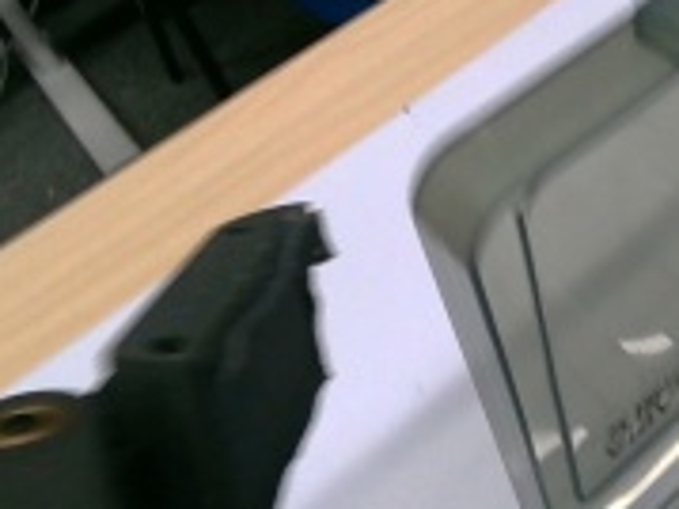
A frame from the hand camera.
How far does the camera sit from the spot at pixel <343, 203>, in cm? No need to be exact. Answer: 33 centimetres or so.
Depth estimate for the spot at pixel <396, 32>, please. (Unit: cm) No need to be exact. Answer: Around 42 centimetres.
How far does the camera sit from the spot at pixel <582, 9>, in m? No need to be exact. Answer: About 0.36 metres.
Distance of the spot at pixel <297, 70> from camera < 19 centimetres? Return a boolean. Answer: False
